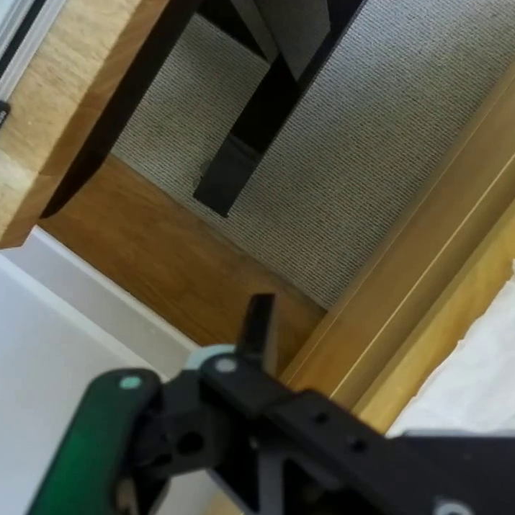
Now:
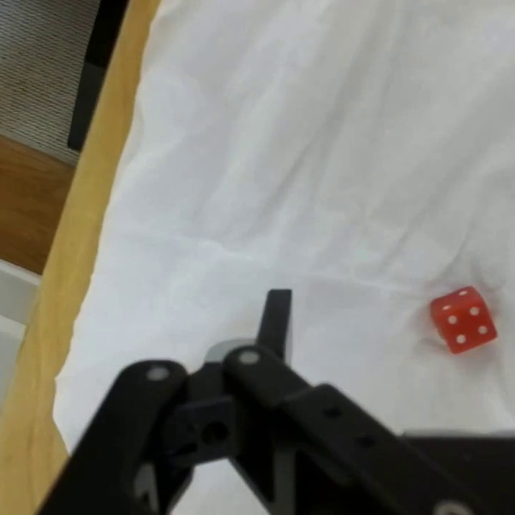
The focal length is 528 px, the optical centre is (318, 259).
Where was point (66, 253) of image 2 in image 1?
[375, 407]
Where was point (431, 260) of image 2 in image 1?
out of view
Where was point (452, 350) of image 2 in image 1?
out of view
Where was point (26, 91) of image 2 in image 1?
[160, 135]
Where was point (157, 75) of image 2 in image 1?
[480, 335]
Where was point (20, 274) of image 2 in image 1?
[111, 287]
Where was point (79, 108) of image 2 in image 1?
[212, 168]
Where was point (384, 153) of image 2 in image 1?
out of view
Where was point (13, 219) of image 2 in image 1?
[117, 238]
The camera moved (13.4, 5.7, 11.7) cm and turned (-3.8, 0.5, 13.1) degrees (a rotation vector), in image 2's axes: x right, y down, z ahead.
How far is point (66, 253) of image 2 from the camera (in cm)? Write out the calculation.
In image 1: (375, 407)
Lens distortion: small
Without the rotation = (375, 407) rotated by (3.8, -0.5, -13.1) degrees = (397, 354)
Disparity in x = 397 - 66 = 331 px
Pixels from centre = 397 - 318 = 79 px
Depth = (focal length * move right - pixels from centre * move ahead) / disparity = (528 * 13.4 - 79 * 11.7) / 331 = (7075.2 - 924.3) / 331 = 6150.9 / 331 = 18.6 cm
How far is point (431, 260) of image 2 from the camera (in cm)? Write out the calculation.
In image 1: out of view, so can't triangulate
Depth: about 17.3 cm
